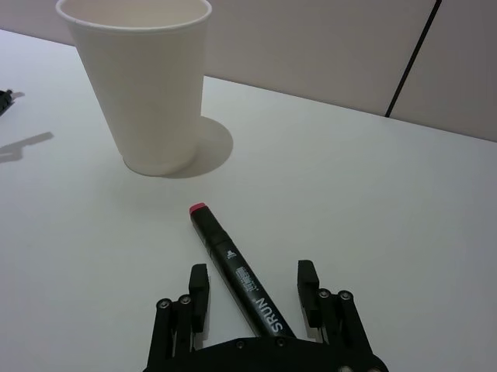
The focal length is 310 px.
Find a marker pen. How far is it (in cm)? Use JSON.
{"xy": [266, 321], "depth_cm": 16.3}
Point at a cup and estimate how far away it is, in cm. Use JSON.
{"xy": [140, 48], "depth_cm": 17.7}
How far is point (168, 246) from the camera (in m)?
0.212
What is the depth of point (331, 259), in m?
0.217
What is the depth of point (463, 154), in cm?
30.2
